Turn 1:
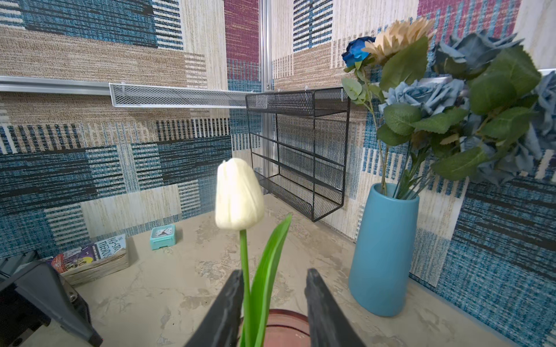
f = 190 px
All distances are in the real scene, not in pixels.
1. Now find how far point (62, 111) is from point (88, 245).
Roughly 0.329m
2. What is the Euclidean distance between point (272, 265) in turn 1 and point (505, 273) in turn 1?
Roughly 0.469m
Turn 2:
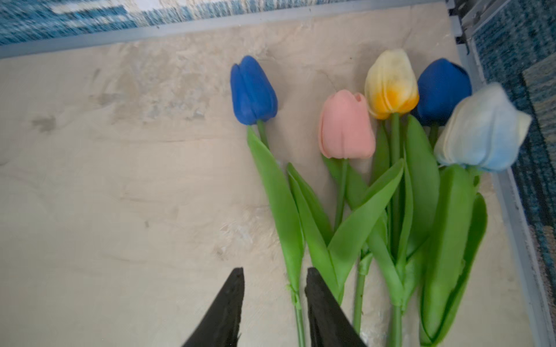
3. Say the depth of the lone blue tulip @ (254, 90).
Roughly 0.136m
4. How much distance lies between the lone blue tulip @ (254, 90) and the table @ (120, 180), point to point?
Roughly 0.133m
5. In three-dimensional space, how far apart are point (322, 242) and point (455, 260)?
Roughly 0.072m
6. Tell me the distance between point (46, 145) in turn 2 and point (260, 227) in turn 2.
Roughly 0.203m
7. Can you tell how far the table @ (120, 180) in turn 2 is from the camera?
Roughly 0.165m
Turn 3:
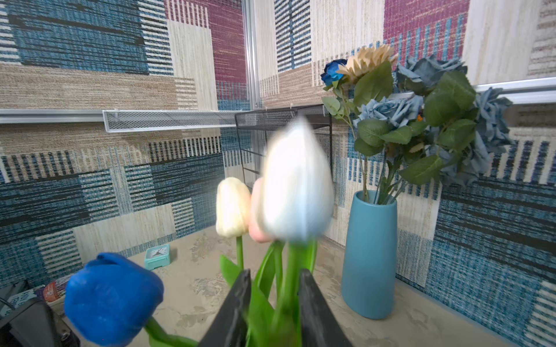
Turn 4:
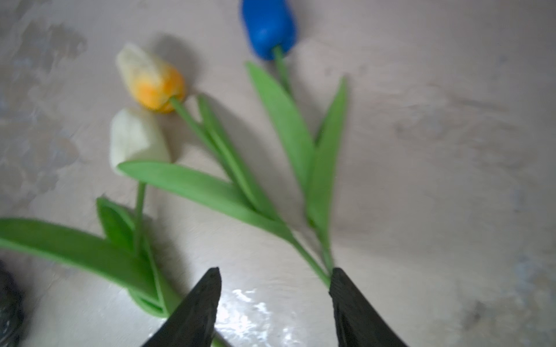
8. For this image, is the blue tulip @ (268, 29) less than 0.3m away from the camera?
Yes
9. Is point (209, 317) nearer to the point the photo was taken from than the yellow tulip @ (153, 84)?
Yes
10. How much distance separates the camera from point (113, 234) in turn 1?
Roughly 0.620m
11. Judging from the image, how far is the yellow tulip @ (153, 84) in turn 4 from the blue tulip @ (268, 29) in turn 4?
Roughly 0.079m
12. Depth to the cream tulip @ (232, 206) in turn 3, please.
Roughly 0.139m
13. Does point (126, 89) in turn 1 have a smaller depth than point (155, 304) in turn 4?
No
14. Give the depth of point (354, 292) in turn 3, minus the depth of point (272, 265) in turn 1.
0.248m
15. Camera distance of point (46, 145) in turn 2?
Roughly 0.173m
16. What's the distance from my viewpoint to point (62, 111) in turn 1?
Roughly 0.494m
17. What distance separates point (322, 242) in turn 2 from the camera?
Roughly 0.130m
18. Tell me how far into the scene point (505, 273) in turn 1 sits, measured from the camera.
Roughly 0.340m
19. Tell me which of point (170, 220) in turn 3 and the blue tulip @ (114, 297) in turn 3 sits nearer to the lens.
The blue tulip @ (114, 297) in turn 3
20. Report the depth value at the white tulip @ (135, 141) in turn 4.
Roughly 0.122m
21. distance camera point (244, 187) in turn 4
Roughly 0.123m
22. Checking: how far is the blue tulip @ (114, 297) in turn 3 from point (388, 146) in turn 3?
Roughly 0.371m
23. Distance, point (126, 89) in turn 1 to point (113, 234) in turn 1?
Roughly 0.425m
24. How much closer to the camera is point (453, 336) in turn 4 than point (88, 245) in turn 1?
0.377m
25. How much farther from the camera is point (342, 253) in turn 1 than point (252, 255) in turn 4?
0.367m
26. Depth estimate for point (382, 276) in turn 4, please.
Roughly 0.135m
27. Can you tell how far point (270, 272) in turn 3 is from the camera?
Roughly 0.152m
